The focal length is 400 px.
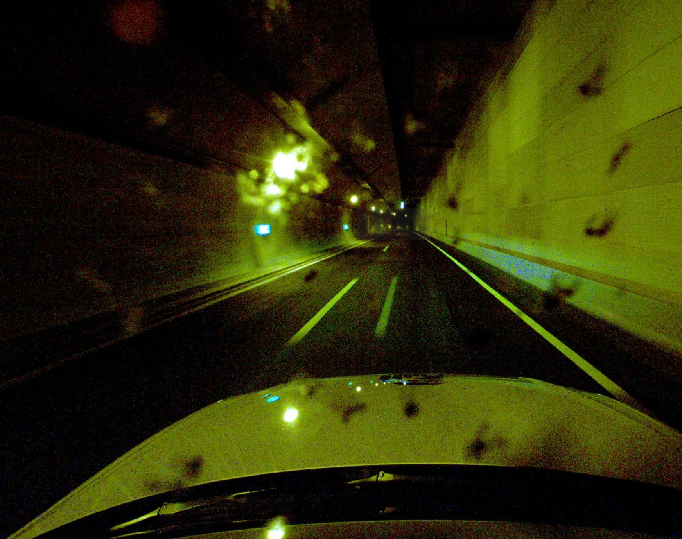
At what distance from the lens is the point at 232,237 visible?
13.2 meters

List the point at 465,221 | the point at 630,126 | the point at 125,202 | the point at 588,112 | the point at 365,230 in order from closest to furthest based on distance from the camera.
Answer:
the point at 630,126 < the point at 588,112 < the point at 125,202 < the point at 465,221 < the point at 365,230

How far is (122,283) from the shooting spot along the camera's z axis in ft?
27.4

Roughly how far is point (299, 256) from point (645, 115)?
15.6 m

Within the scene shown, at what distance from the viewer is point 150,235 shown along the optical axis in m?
9.39

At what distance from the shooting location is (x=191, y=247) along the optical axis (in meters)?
10.9

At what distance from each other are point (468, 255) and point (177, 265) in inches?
491

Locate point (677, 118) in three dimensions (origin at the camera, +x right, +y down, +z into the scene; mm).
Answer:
(4709, -2049, 4693)

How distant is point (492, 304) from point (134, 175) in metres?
7.48

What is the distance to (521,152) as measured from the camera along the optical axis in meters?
12.3

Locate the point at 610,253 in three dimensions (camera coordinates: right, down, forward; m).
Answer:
(5.10, -0.26, 6.81)

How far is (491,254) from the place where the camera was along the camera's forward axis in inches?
562

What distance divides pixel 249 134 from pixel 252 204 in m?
3.02

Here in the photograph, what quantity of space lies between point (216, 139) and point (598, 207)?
30.8 feet

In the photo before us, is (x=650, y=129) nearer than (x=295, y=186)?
Yes

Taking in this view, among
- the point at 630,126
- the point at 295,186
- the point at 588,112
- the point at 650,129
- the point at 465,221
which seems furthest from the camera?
the point at 465,221

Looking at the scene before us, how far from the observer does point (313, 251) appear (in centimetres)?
2245

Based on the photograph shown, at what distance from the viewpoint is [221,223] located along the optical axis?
12532 mm

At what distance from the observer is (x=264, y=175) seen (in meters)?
14.6

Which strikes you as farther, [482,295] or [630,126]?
[482,295]

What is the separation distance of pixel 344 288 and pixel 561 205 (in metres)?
5.76

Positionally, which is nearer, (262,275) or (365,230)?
(262,275)

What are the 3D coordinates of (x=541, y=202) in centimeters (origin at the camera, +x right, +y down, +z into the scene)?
(575, -186, 1049)
